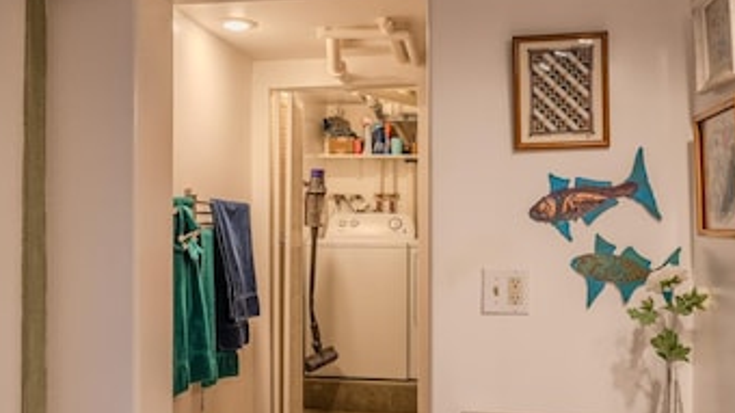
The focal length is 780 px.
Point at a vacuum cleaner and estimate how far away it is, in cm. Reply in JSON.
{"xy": [314, 225], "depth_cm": 462.4}
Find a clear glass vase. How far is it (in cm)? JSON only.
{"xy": [669, 411], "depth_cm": 183.9}
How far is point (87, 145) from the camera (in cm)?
219.5
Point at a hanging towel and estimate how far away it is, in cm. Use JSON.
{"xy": [193, 301], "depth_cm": 296.6}
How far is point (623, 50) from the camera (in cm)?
198.0
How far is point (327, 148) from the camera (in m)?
4.867
